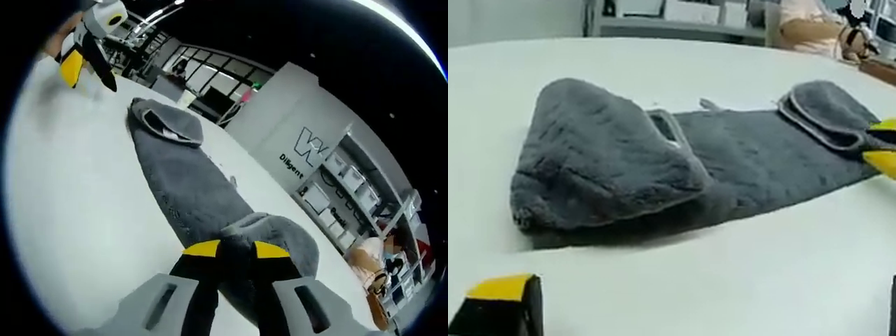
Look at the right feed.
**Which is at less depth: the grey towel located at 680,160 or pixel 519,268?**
pixel 519,268

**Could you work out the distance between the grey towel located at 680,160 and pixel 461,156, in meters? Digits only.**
0.217

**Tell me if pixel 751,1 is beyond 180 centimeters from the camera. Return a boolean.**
true

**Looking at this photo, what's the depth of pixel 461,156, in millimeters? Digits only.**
244

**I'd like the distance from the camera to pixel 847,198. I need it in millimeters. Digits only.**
249

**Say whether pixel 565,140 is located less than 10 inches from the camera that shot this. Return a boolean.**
true

